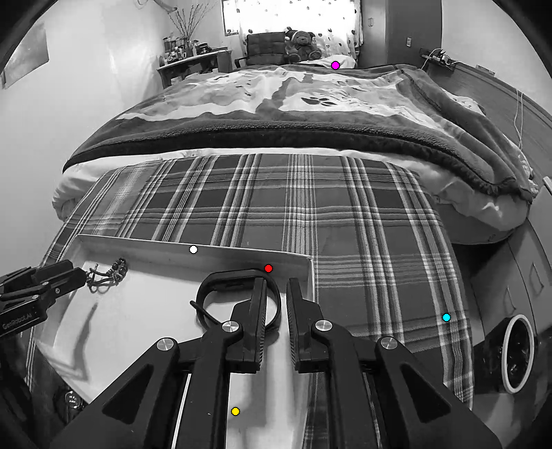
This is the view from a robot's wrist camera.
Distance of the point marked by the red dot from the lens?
approximately 6.2 inches
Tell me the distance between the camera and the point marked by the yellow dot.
approximately 4.1 inches
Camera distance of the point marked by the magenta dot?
approximately 59.6 inches
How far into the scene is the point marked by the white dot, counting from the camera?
approximately 6.3 inches
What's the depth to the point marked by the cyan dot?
approximately 5.0 inches
